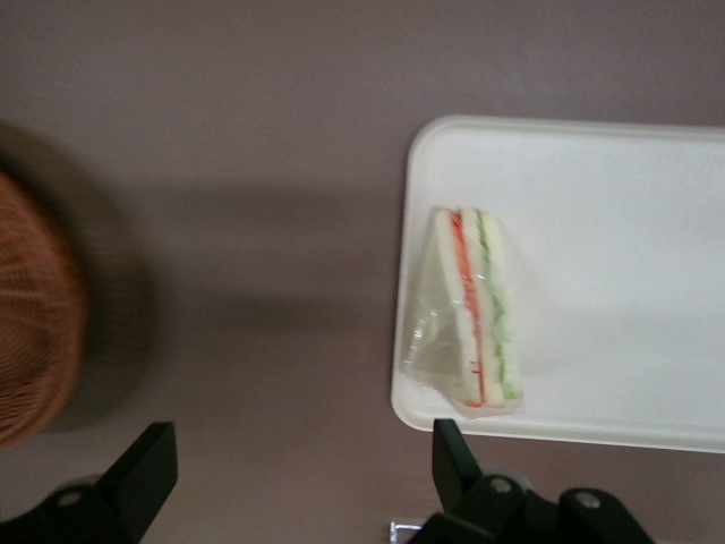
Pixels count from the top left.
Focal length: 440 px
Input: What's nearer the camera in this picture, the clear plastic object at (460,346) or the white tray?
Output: clear plastic object
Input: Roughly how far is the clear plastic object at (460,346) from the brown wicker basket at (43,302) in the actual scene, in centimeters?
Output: 35.1
